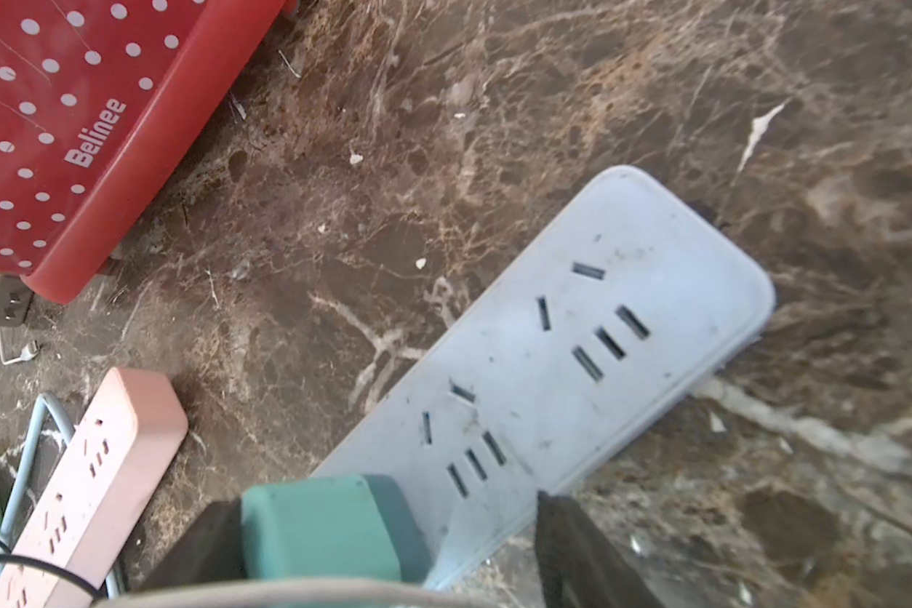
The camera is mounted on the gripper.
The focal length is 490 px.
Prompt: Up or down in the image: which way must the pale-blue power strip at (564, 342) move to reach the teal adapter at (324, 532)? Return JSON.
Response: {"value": "down"}

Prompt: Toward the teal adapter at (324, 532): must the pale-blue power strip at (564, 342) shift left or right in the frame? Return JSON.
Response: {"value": "left"}

